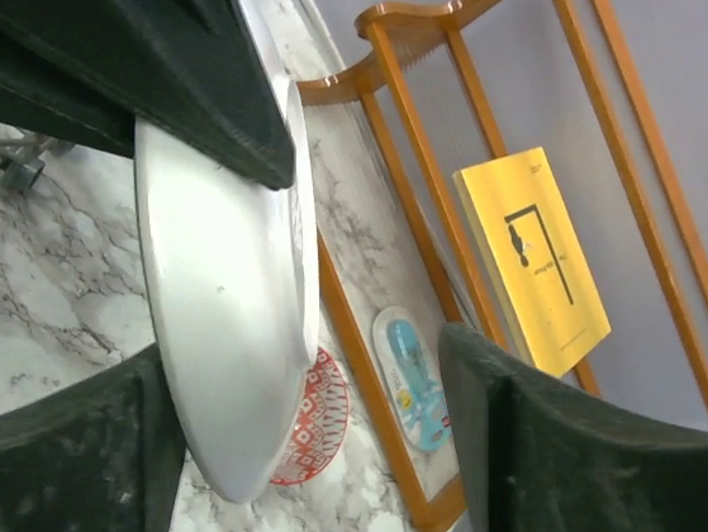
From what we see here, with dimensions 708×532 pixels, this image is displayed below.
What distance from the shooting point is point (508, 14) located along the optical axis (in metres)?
0.50

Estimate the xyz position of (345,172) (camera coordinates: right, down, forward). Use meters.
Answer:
(-0.011, -0.110, 0.594)

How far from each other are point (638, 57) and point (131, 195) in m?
0.47

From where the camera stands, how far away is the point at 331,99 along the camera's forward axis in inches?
23.29

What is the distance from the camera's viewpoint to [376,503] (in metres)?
0.51

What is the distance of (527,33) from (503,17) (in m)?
0.03

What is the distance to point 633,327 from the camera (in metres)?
0.57

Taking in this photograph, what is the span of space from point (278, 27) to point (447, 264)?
0.35m

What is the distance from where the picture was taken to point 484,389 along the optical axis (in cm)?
10.5

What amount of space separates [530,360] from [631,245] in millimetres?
185

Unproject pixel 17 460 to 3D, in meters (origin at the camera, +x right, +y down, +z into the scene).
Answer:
(-0.043, 0.025, 0.061)

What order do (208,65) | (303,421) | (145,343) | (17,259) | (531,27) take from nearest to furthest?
(208,65)
(17,259)
(145,343)
(303,421)
(531,27)

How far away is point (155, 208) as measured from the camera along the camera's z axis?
0.315ft

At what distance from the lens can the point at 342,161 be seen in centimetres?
59.5

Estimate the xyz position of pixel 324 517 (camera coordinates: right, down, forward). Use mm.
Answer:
(-28, 237, 466)

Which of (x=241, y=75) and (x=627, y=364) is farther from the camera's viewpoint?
(x=627, y=364)

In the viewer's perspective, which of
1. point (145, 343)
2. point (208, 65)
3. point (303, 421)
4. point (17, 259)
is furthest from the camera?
point (303, 421)

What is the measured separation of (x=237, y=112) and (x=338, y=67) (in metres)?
0.58

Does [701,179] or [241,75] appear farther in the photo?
[701,179]

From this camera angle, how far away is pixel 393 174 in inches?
24.68

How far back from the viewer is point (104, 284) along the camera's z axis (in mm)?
389

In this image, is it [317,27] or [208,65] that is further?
[317,27]

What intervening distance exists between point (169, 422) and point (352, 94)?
0.55m
